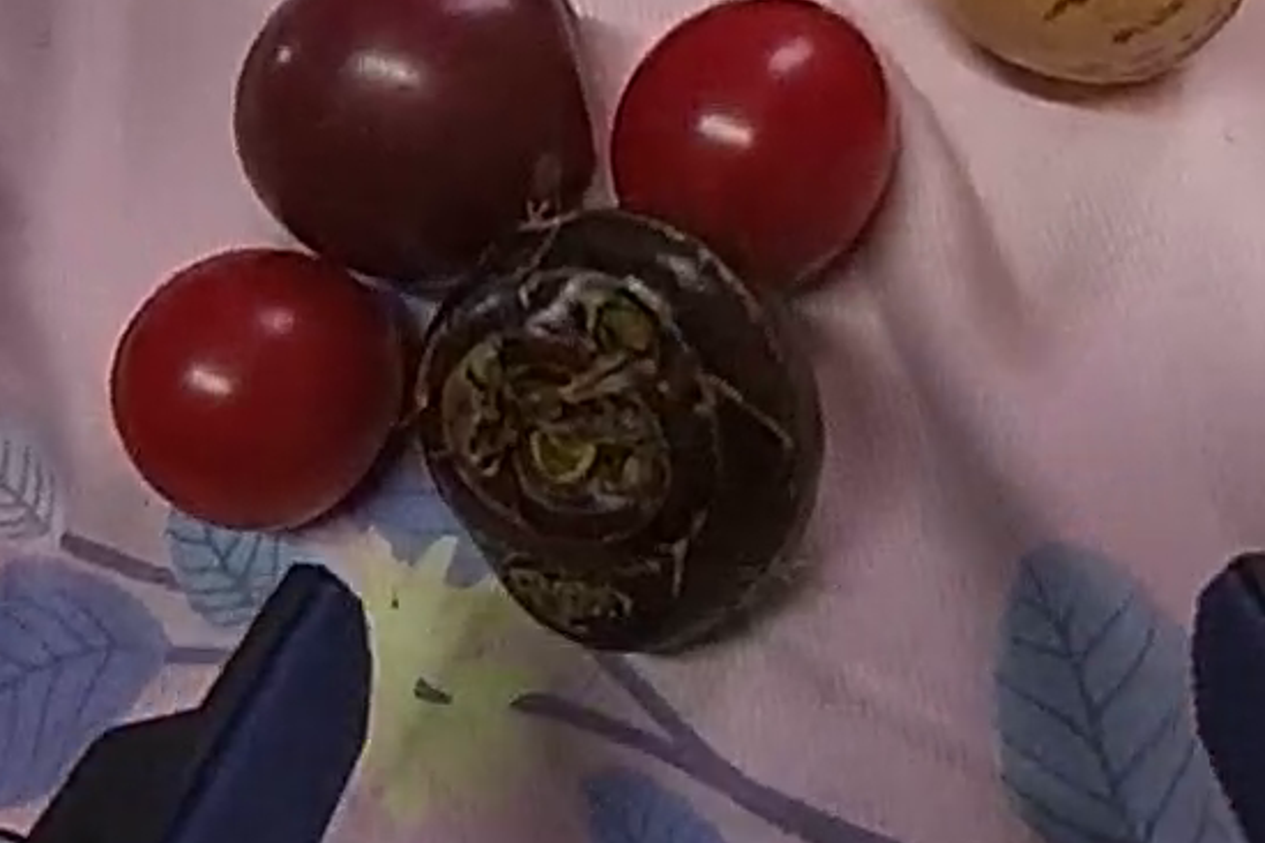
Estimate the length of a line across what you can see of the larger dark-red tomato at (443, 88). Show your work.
True size ~ 3.9 cm
Edge pixels: (261, 201), (573, 9)
Apparent size = sqrt((573 - 261)**2 + (201 - 9)**2) = 366 px
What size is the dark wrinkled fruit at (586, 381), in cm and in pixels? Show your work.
True size ~ 4.1 cm
Edge pixels: (487, 264), (765, 595)
Apparent size = sqrt((765 - 487)**2 + (595 - 264)**2) = 432 px
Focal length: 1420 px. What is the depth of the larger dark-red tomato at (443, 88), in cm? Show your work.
Depth = focal length * true size / apparent size = 1420 * 3.9 / 366 = 15.1 cm
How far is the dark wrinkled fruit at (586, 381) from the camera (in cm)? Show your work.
Depth = focal length * true size / apparent size = 1420 * 4.1 / 432 = 13.5 cm
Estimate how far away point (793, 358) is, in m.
0.133
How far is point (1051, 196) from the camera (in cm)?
16.1
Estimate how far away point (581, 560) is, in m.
0.132
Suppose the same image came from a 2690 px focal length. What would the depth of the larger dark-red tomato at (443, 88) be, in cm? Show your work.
Depth = focal length * true size / apparent size = 2690 * 3.9 / 366 = 28.7 cm
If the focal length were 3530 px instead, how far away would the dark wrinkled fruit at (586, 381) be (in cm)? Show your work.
Depth = focal length * true size / apparent size = 3530 * 4.1 / 432 = 33.5 cm
